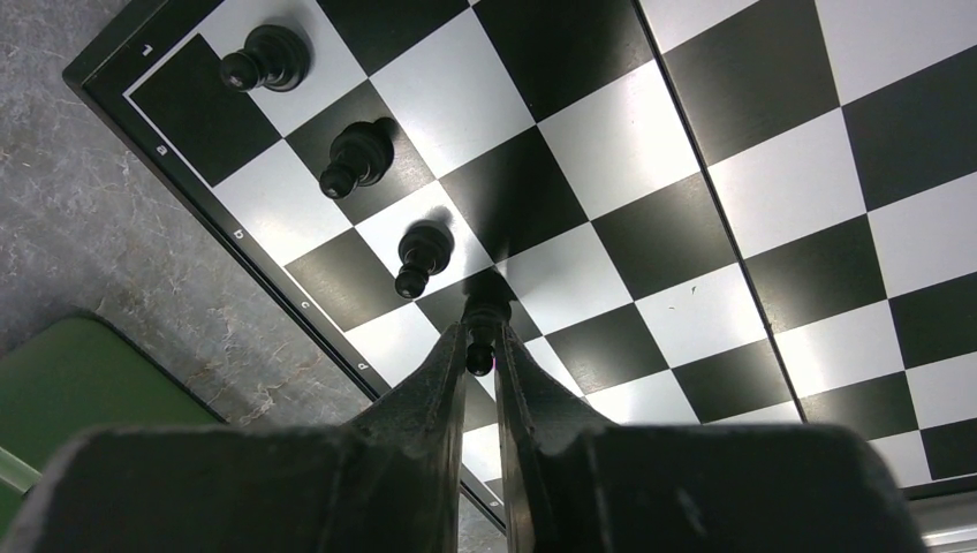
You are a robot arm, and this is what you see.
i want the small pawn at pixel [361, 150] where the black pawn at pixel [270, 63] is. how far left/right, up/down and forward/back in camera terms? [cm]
1.8 cm to the left, 1.7 cm up and 1.5 cm back

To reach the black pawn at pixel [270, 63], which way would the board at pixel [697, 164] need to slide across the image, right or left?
Left

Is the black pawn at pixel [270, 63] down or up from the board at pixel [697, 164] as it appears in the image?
Up

